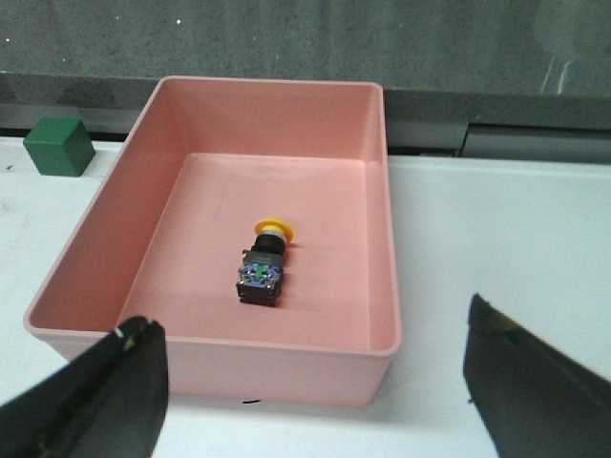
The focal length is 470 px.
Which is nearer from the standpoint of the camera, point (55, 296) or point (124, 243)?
point (55, 296)

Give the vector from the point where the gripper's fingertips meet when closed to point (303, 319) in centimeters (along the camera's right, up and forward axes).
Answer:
(-0.2, -5.6, 29.3)

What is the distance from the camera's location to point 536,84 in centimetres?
50.9

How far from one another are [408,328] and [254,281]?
0.453 ft

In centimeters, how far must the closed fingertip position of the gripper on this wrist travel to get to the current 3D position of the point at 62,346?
25.3

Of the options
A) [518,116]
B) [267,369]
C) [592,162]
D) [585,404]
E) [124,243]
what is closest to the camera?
[585,404]

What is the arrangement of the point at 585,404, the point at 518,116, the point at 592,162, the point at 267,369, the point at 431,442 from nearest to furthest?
the point at 585,404 → the point at 267,369 → the point at 431,442 → the point at 518,116 → the point at 592,162

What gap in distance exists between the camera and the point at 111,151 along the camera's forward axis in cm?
58.0

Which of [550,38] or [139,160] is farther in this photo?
[550,38]

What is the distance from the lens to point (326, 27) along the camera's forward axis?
61.5cm

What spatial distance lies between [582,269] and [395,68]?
28.5 centimetres

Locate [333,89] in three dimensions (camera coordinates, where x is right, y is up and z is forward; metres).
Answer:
(0.033, 0.136, 0.497)

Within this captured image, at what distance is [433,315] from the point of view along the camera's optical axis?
41.4cm

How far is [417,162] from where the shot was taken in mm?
560

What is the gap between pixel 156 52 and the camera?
56.9cm

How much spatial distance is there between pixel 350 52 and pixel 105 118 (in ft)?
1.005

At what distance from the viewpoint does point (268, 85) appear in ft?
1.630

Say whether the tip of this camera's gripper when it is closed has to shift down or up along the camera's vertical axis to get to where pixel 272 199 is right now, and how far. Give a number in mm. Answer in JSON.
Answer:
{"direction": "up", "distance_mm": 52}

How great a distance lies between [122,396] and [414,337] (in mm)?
337

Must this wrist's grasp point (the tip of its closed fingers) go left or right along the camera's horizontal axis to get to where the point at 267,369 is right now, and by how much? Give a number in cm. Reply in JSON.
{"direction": "left", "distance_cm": 2.6}

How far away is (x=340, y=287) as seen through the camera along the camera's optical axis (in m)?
0.432

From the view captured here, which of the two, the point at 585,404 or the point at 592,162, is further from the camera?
the point at 592,162

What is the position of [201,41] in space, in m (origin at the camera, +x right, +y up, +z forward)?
(-0.125, 0.219, 0.588)

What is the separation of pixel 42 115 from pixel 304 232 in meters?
0.361

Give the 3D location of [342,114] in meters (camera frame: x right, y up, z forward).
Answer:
(0.043, 0.114, 0.514)

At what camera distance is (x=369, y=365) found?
292mm

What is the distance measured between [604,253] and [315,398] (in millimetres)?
322
